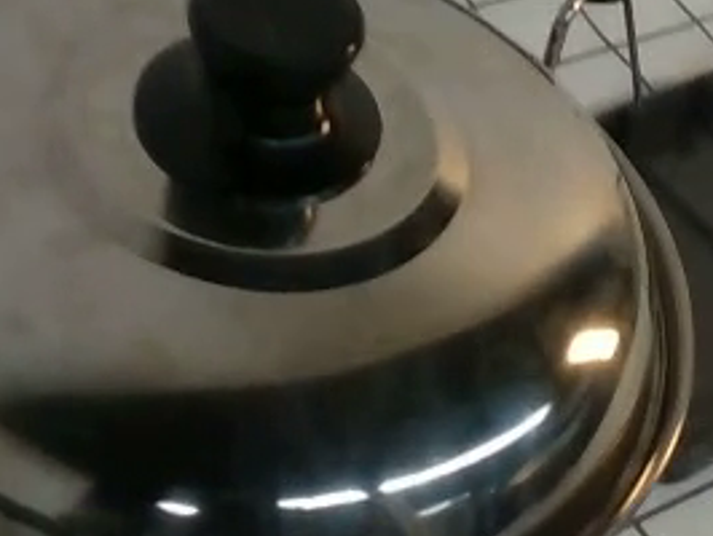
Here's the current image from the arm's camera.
Q: the depth at pixel (636, 218)?
A: 16.1 inches.
Q: 5 inches — is pixel (183, 389) closer than that to the camera?
A: No.
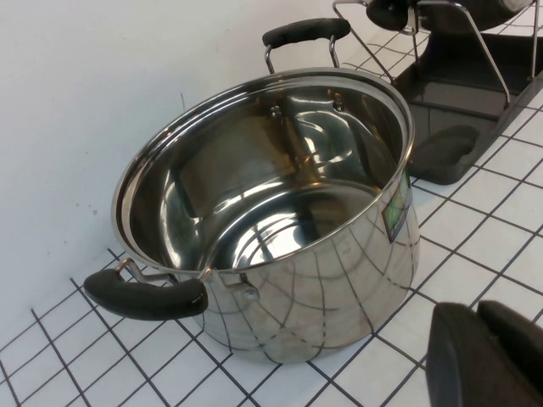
Q: the depth at pixel (46, 53)?
A: 18.9 inches.
Q: 10 inches — is pixel (221, 52) closer than that to the camera?
A: No.
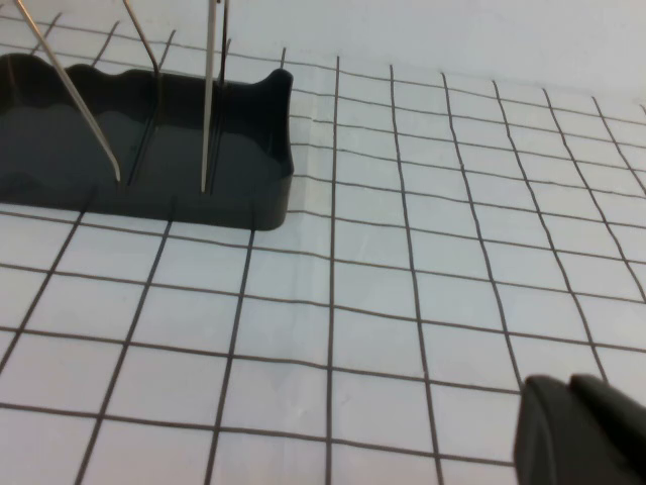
Q: the depth at pixel (31, 95)?
A: 17.1 inches.
Q: 8 inches — is pixel (283, 406) closer than that to the camera?
A: No.
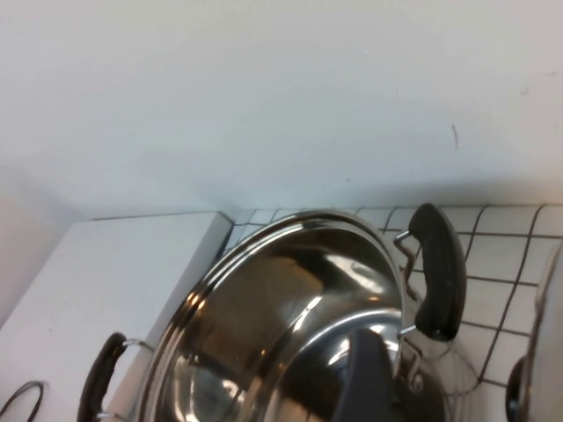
Q: the depth at pixel (361, 163)?
A: 20.8 inches.
Q: 11 inches — is pixel (332, 90) closer than that to the camera?
A: No.
